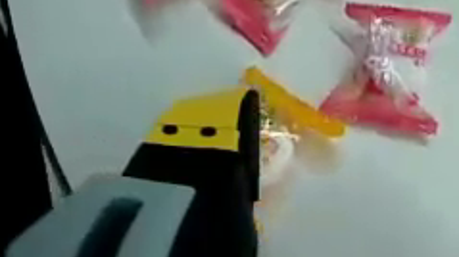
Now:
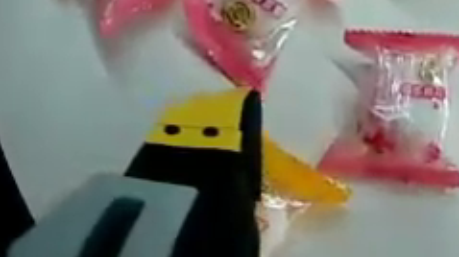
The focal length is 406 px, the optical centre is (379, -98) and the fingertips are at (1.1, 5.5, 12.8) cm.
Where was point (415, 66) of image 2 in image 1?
[401, 33]
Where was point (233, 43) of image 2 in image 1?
[254, 10]
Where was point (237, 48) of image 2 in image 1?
[257, 15]
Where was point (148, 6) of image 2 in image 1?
out of view
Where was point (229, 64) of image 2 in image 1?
[249, 27]
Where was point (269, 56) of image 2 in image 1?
[283, 22]
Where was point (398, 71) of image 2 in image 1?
[387, 35]
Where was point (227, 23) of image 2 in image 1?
out of view
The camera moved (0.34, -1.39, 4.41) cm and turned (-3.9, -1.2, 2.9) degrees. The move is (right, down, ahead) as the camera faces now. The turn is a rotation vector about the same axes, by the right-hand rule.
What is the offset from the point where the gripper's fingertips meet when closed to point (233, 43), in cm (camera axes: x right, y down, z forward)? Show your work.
Same point in image 1: (254, 10)
Lens distortion: too large to triangulate
Depth ≈ 14.5 cm
Right of the camera ≈ -5.7 cm
Down from the camera ≈ 5.5 cm
From the fingertips = (right, down, depth) - fingertips = (-5.7, 5.5, 14.5) - (1.1, 5.5, 12.8) = (-6.8, 0.0, 1.7) cm
Between the fingers? no
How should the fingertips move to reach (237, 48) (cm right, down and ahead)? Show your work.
Same point in image 1: (257, 15)
Lens distortion: too large to triangulate
Depth ≈ 14.5 cm
Right of the camera ≈ -5.6 cm
Down from the camera ≈ 5.8 cm
From the fingertips = (right, down, depth) - fingertips = (-5.6, 5.8, 14.5) - (1.1, 5.5, 12.8) = (-6.7, 0.3, 1.7) cm
Between the fingers? no
